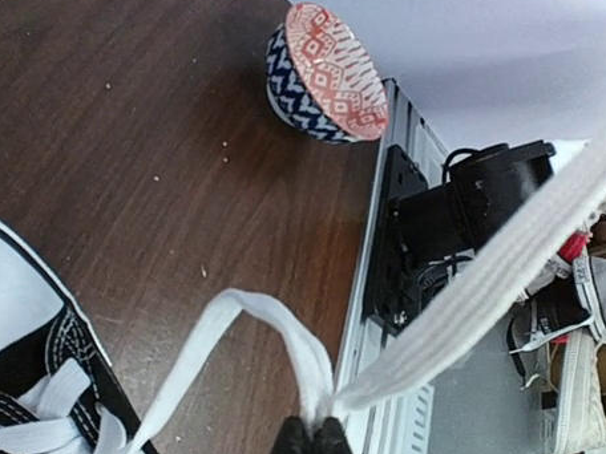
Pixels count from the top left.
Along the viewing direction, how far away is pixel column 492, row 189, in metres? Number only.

0.31

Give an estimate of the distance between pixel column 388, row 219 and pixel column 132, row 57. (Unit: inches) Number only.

10

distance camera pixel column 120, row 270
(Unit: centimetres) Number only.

21

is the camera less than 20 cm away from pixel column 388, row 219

no

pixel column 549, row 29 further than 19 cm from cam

yes

